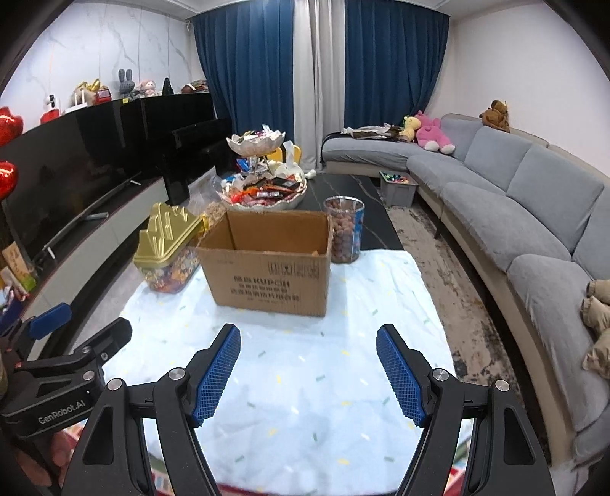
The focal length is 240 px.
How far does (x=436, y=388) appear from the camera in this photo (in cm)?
7.2

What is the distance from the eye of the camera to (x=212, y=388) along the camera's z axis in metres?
0.081

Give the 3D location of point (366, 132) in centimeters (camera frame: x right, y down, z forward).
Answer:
(53.9, -120.6, 189.9)

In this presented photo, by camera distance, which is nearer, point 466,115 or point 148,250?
point 148,250

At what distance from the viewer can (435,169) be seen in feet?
4.378

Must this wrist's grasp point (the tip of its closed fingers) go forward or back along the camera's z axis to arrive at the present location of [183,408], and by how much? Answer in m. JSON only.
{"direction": "back", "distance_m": 0.065}

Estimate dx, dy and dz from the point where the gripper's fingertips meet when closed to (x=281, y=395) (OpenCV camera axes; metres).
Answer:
(-0.042, 0.169, 0.193)

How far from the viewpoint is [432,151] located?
1.855 m

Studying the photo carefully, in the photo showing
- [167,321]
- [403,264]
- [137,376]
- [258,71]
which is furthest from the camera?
[258,71]

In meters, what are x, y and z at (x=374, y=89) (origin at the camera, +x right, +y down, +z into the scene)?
(0.737, -1.928, 2.031)

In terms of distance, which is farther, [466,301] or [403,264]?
[466,301]

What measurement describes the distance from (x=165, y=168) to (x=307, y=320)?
1811 millimetres

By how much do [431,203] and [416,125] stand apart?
4.211ft

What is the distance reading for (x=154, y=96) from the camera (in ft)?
4.155

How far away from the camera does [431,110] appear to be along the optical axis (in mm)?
2132

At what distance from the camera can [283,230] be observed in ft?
1.638

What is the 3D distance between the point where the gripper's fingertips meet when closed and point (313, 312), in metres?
0.314

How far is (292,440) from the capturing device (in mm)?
262

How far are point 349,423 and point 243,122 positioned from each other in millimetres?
2860

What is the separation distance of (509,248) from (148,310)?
3.853 feet

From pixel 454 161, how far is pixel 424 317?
1902 millimetres

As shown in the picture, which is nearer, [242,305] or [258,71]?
[242,305]

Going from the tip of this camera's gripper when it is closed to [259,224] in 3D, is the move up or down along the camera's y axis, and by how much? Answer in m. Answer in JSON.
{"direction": "up", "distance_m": 0.118}

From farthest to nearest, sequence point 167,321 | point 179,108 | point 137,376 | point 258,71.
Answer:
point 258,71, point 179,108, point 167,321, point 137,376

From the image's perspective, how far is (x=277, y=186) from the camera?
706mm

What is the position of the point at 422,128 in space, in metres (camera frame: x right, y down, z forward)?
(1.189, -1.395, 1.953)

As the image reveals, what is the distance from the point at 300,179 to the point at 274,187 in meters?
0.127
